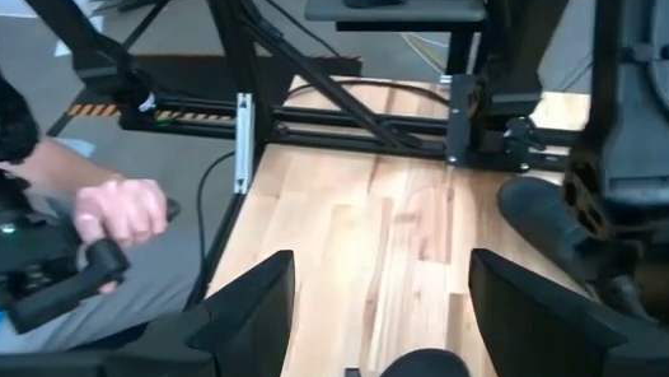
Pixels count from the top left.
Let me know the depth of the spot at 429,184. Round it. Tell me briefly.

Estimated at 25 inches.

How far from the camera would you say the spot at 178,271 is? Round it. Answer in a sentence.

I'd say 23 inches.

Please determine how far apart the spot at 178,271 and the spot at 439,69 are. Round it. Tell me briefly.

Roughly 69 inches in a straight line.

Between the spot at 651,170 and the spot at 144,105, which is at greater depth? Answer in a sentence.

The spot at 144,105, it's more distant.

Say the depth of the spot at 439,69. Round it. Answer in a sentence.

I'd say 79 inches.

